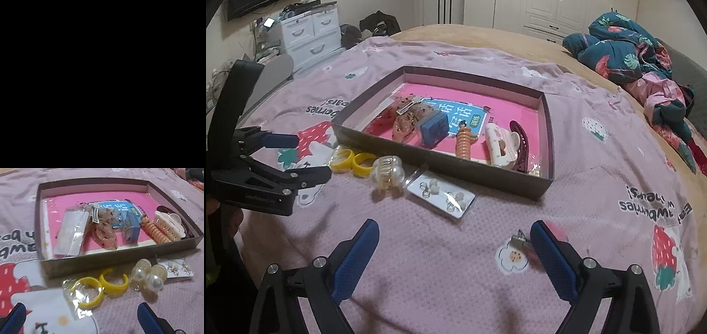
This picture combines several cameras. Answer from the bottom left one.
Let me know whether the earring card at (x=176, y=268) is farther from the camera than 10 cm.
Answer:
yes
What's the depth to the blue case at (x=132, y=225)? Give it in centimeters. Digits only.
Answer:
20
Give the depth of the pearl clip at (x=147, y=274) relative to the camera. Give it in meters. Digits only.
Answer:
0.15
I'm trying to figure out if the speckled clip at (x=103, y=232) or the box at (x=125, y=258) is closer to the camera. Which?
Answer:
box
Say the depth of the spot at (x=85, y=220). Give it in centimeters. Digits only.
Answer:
19
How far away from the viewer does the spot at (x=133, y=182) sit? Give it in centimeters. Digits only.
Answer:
34
